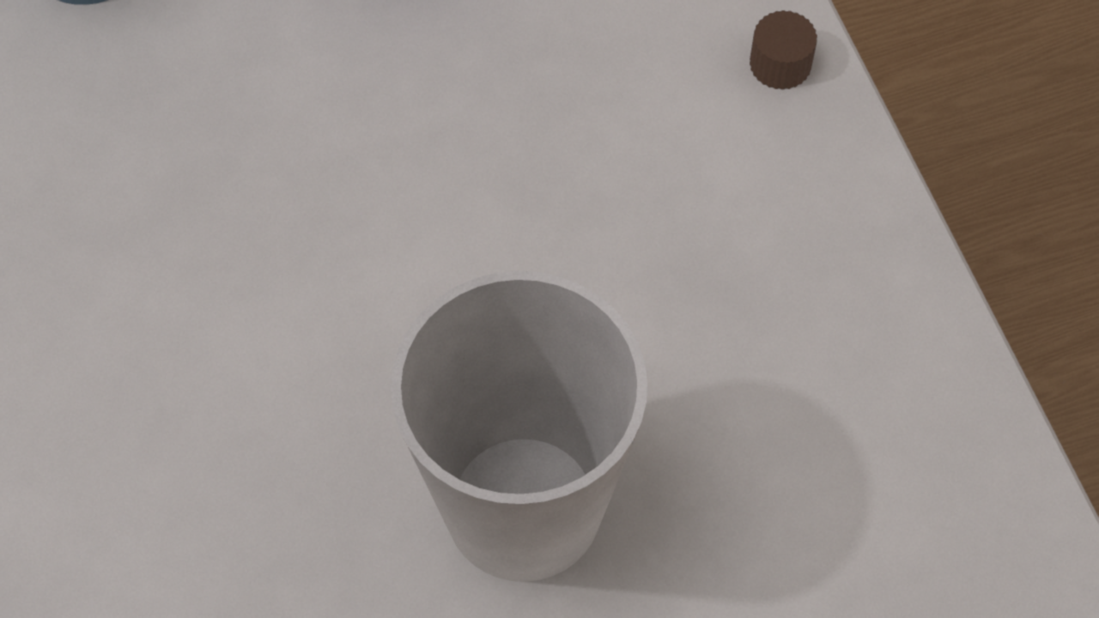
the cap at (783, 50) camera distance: 72.5 cm
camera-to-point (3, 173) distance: 72.2 cm
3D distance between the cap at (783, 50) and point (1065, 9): 92.6 cm
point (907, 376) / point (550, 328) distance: 14.6 cm
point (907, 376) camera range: 68.4 cm
